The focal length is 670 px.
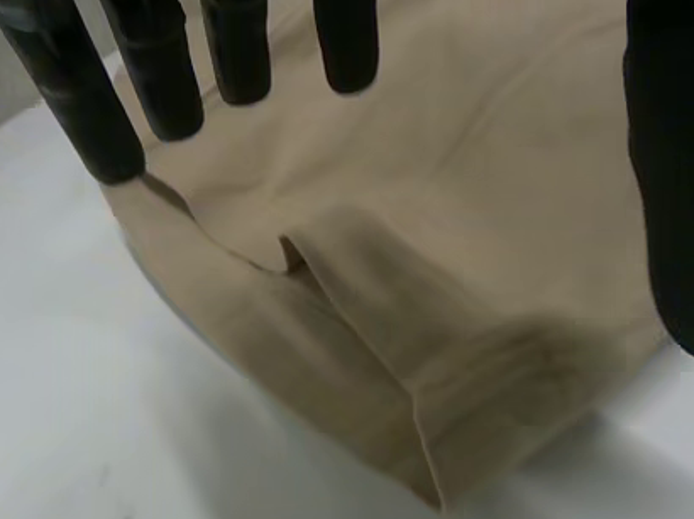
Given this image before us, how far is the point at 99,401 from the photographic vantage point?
0.29 metres

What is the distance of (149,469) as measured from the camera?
0.25m

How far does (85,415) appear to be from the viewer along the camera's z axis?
0.932 ft

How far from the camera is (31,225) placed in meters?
0.48

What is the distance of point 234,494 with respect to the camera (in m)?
0.23

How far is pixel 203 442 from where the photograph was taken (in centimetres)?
24.9

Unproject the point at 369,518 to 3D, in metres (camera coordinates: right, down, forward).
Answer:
(0.007, 0.082, 0.207)

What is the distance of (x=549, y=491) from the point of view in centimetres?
19.5

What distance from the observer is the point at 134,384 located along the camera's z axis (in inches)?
11.24

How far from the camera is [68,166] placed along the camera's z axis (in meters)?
0.54
